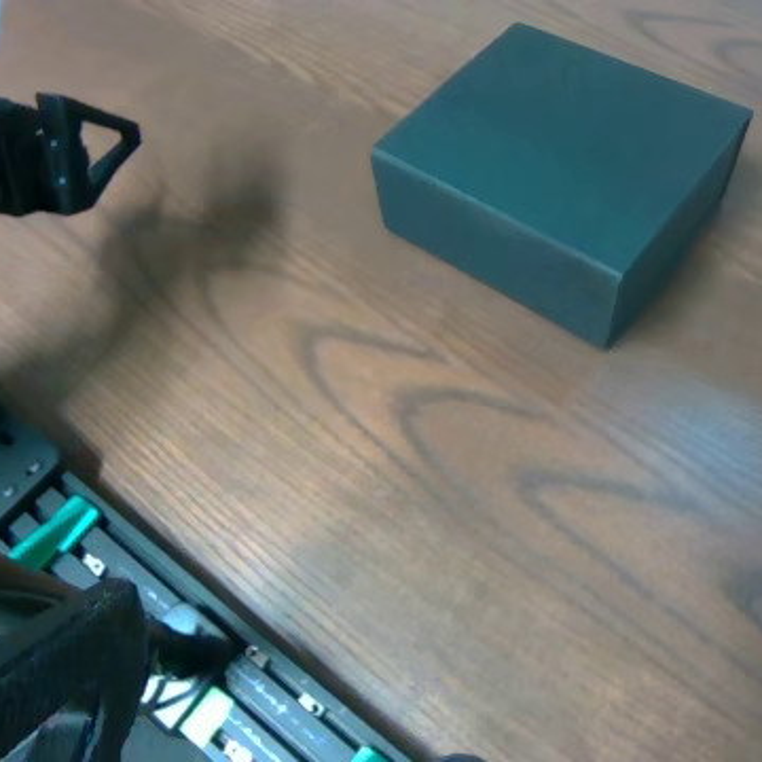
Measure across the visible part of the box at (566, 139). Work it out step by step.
True size ≈ 19.0 cm
Endpoints: (487, 282), (611, 58)
Size in pixels = √((611 − 487)² + (282 − 58)²) = 256 px
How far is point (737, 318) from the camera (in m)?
0.484
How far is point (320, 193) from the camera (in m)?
0.569
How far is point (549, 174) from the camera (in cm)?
44.8
